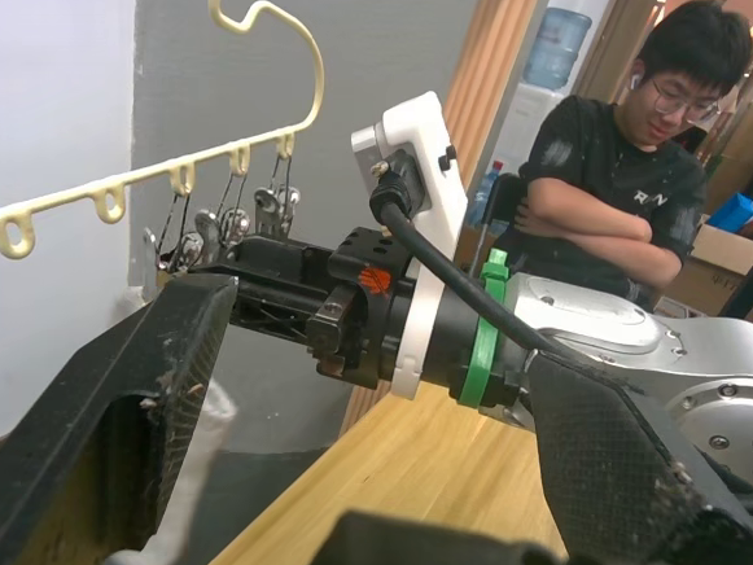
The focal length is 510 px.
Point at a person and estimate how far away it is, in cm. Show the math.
Location: (620, 165)
Opposite edges: (547, 115), (699, 162)
Apparent span = √((699 − 547)² + (162 − 115)²) = 159 px
Physical span ≈ 33.2 cm
Depth = focal length × physical span / apparent span = 510 × 33.2 / 159 = 106.5 cm
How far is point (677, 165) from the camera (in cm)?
105.7
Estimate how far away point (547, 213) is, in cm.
104.5
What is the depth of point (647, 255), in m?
1.03
